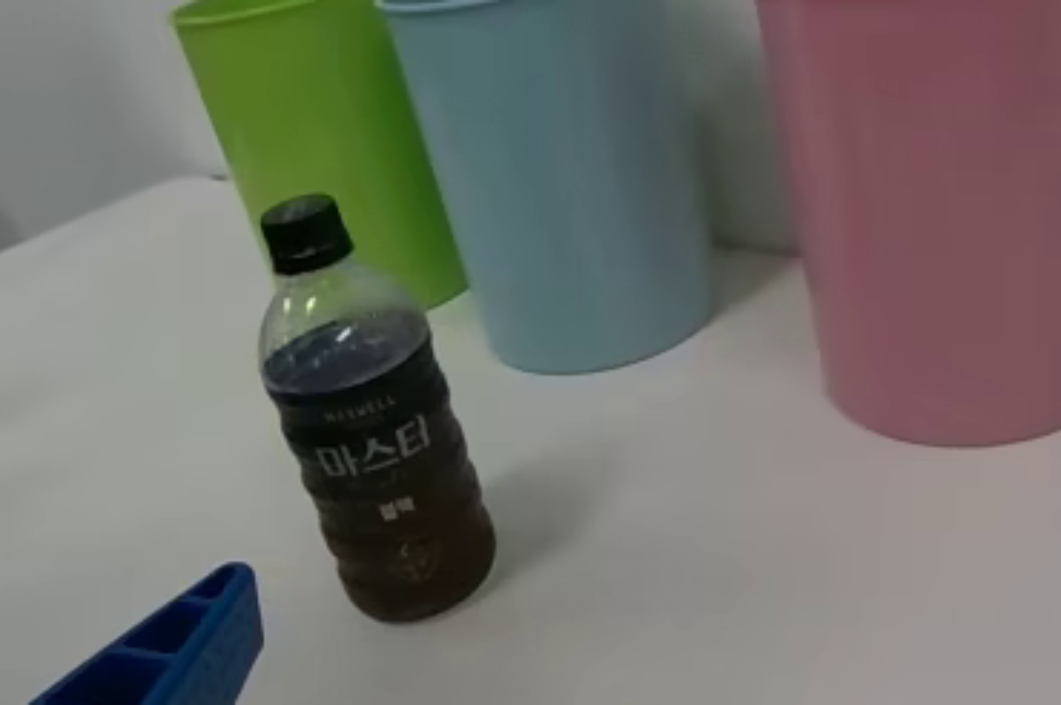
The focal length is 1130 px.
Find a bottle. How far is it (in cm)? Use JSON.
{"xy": [359, 388], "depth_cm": 43.1}
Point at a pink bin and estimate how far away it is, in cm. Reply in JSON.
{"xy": [947, 121], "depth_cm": 45.3}
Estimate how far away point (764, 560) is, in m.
0.477
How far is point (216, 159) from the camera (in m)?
1.138
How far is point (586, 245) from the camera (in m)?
0.619
